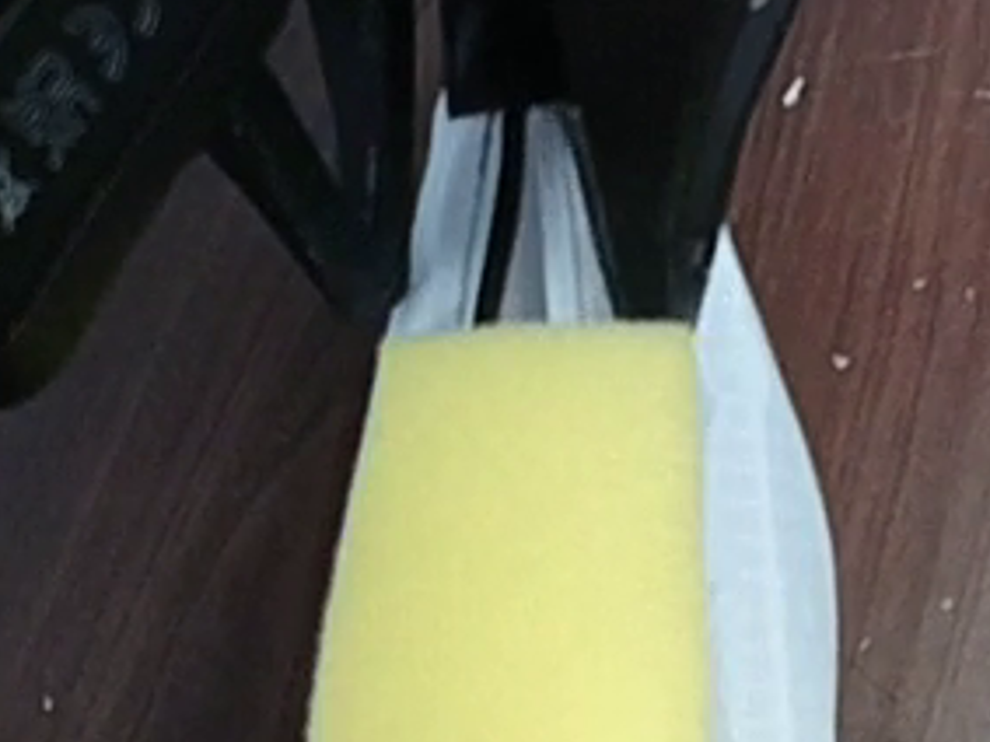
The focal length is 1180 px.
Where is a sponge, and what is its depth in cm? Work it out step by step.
Location: (508, 708)
Edges: (313, 738), (708, 738)
Apparent size = 708 - 313 = 395 px
Actual size ≈ 3.0 cm
Depth = focal length · actual size / apparent size = 1180 · 3.0 / 395 = 9.0 cm
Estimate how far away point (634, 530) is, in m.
0.093
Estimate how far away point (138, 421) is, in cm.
30.0
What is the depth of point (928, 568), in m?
0.242
